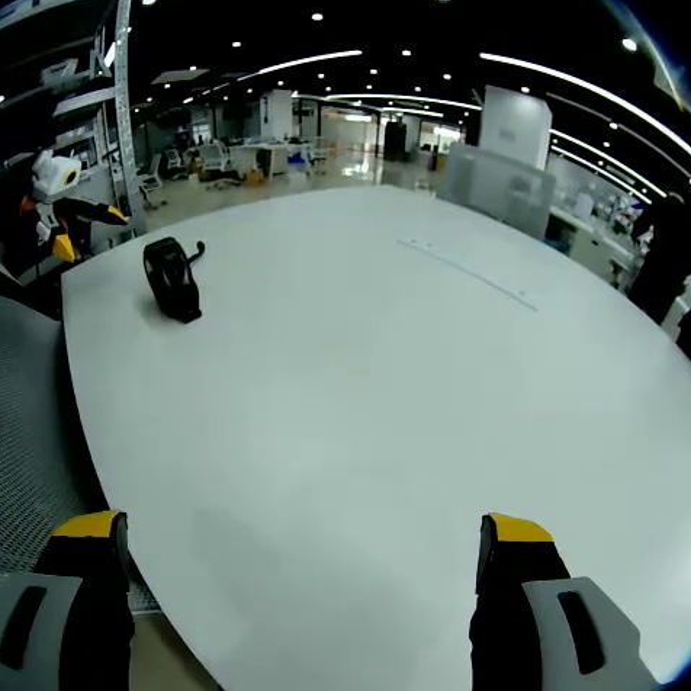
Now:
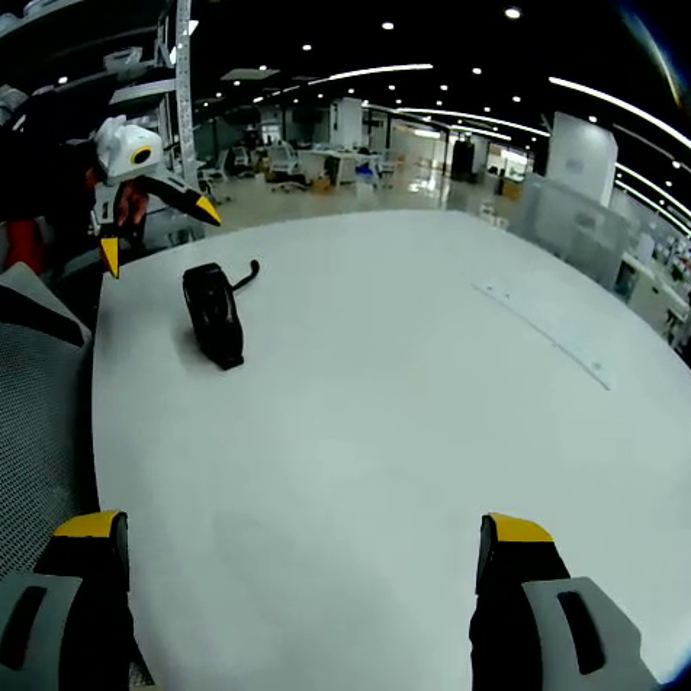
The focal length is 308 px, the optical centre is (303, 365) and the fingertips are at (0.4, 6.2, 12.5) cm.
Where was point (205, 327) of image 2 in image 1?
[165, 289]
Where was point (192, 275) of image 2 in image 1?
[151, 248]
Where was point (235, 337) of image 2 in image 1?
[193, 294]
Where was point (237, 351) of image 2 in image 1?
[195, 305]
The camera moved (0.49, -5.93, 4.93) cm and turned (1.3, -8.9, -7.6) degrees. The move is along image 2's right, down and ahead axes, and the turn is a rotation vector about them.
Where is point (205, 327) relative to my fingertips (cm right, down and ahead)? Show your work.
In image 1: (165, 289)
Lens distortion: too large to triangulate
Depth ≈ 29.6 cm
Right of the camera ≈ -9.8 cm
Down from the camera ≈ -3.8 cm
Offset = (right, down, depth) − fingertips = (-9.8, -3.8, 29.6) − (0.4, 6.2, 12.5) = (-10.2, -10.0, 17.1) cm
If I closed now, would that point be between the fingertips? no
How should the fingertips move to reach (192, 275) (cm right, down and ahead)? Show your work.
In image 1: (151, 248)
Lens distortion: too large to triangulate
Depth ≈ 29.9 cm
Right of the camera ≈ -11.7 cm
Down from the camera ≈ -9.5 cm
Offset = (right, down, depth) − fingertips = (-11.7, -9.5, 29.9) − (0.4, 6.2, 12.5) = (-12.1, -15.7, 17.4) cm
If I closed now, would that point be between the fingertips? no
